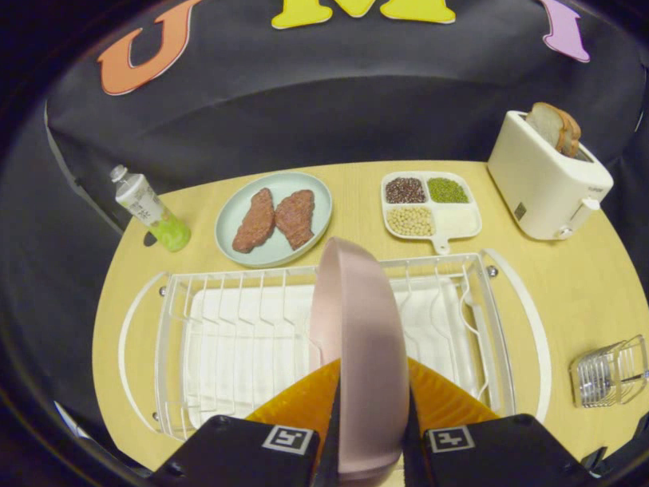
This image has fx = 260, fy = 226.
distance camera the wooden table at (575, 287)
(in meters)
0.264 metres
I want to know how far the surface at (217, 386) is from the camera. (in meters)
0.287 metres
Tell me how far into the scene the surface at (235, 253) sits, measured from the camera. (in meters)
0.420 metres
distance camera the surface at (565, 152)
(in meters)
0.240 metres
Okay, the surface at (429, 119) versus the surface at (181, 297): which one's closer to the camera?
the surface at (181, 297)
Can you tell how far the surface at (269, 111) is from the camera (meters)?
0.474 metres
Length of the straight line joining the wooden table at (575, 287) and the surface at (181, 297) (meters)?
0.686 metres
Could you work out the distance between the surface at (429, 119) and the surface at (235, 253) (meters)?
0.509 metres
